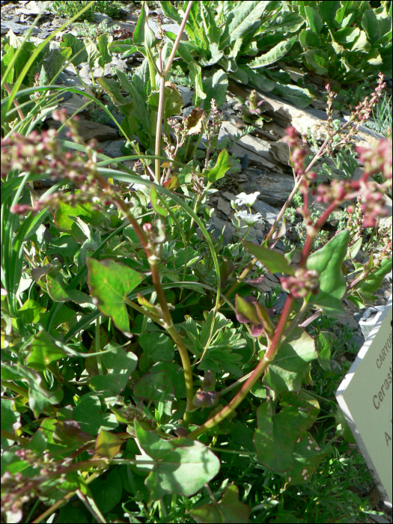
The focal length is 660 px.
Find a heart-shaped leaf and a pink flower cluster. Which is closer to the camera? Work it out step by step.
Heart-shaped leaf: at (330, 274), depth ≈ 28.9 cm
Pink flower cluster: at (301, 283), depth ≈ 24.8 cm
Depths: 24.8 < 28.9
Closer to the camera: pink flower cluster
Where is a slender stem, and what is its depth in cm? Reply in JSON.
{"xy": [254, 376], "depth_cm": 30.7}
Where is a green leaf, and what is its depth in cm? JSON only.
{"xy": [176, 464], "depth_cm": 29.2}
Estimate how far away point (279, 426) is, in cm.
33.5
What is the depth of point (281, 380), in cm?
32.9
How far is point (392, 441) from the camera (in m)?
0.355
